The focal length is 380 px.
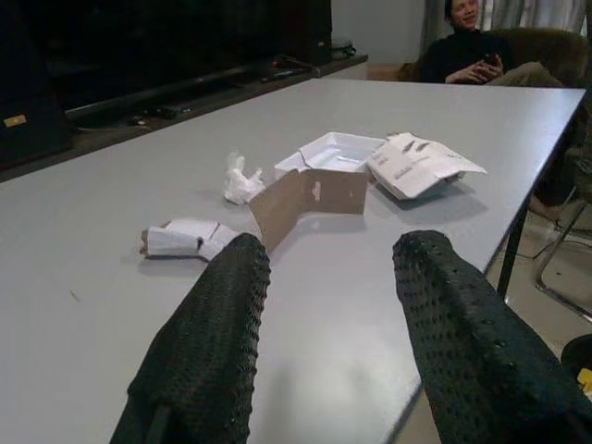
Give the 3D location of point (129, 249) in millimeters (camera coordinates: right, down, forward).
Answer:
(-173, 26, 379)

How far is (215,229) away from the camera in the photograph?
364mm

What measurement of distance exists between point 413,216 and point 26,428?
13.69 inches

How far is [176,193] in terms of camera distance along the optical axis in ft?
1.59

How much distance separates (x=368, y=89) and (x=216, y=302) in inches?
36.70

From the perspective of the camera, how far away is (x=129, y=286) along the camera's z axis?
32.8 centimetres

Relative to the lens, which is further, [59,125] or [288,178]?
[59,125]

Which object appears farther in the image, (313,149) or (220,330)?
(313,149)

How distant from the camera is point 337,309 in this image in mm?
282

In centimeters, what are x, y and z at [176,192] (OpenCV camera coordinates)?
(-16.1, -4.0, 48.8)

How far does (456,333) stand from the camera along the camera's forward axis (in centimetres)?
6.6

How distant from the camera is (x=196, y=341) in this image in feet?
0.20

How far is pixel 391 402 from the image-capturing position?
0.698ft

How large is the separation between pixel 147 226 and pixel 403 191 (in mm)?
280

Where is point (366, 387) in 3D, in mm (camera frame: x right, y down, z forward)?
(39, 97, 224)

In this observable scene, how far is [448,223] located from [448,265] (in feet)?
1.04

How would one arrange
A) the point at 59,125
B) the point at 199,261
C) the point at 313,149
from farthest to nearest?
the point at 59,125
the point at 313,149
the point at 199,261

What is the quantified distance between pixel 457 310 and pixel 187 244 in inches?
11.80

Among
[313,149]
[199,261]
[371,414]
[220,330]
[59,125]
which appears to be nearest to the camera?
[220,330]

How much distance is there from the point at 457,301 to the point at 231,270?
44 mm

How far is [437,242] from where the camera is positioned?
8.7 centimetres

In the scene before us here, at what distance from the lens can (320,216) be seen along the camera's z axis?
0.40 meters

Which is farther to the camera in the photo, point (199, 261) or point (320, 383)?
point (199, 261)
